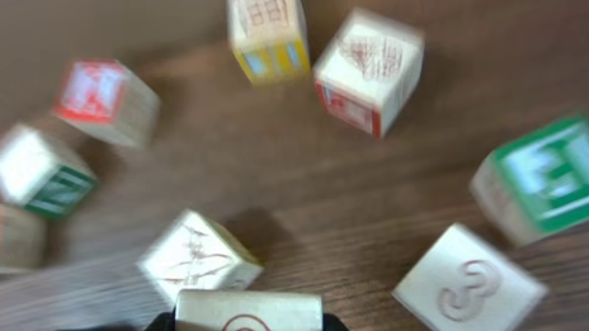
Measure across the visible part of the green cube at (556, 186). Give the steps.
Actual size ≈ 3.2 cm
Endpoints: (531, 132), (575, 225)
Size in the image = √((575 − 531)² + (225 − 132)²) = 103 px
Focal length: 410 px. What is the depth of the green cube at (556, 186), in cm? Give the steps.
Depth = focal length × actual size ÷ size in the image = 410 × 3.2 ÷ 103 = 12.7 cm
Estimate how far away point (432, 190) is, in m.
0.17
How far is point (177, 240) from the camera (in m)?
0.16
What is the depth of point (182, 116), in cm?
21.4
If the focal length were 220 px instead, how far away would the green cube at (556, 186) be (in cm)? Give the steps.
Depth = focal length × actual size ÷ size in the image = 220 × 3.2 ÷ 103 = 6.8 cm
